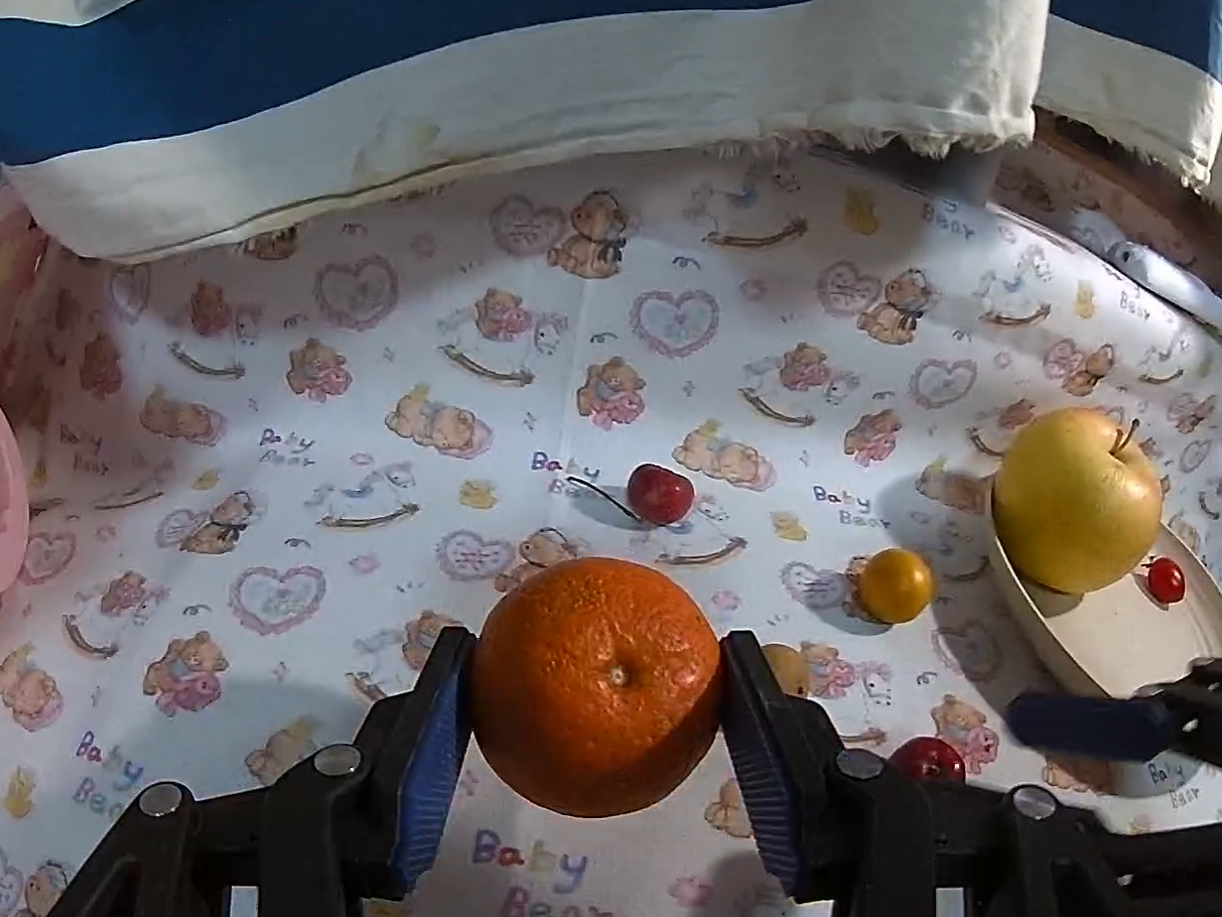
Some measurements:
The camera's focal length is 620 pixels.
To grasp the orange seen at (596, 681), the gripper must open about 0.044 metres.
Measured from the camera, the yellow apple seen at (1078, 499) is 0.199 metres away.
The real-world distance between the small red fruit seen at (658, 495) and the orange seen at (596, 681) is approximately 0.144 metres.
